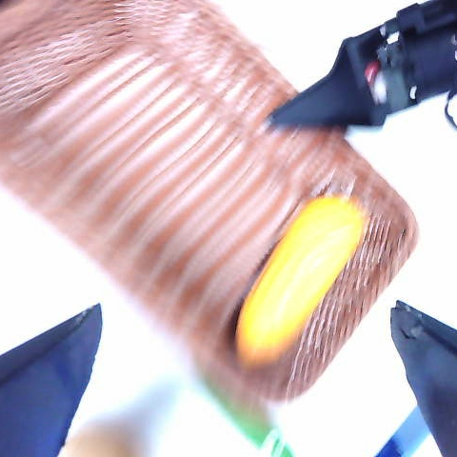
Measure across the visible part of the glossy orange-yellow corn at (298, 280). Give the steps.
True span ≈ 4.9 cm
Edge pixels: (267, 260), (323, 297)
Apparent span = √((323 - 267)² + (297 - 260)²) = 67 px
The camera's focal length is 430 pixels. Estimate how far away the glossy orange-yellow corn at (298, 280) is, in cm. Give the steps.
Depth = focal length × true span / apparent span = 430 × 4.9 / 67 = 31.4 cm
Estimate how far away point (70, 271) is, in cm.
36.4
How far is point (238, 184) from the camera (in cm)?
35.3
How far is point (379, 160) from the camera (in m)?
0.453
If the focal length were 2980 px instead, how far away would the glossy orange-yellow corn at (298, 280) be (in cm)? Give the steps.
Depth = focal length × true span / apparent span = 2980 × 4.9 / 67 = 217.9 cm
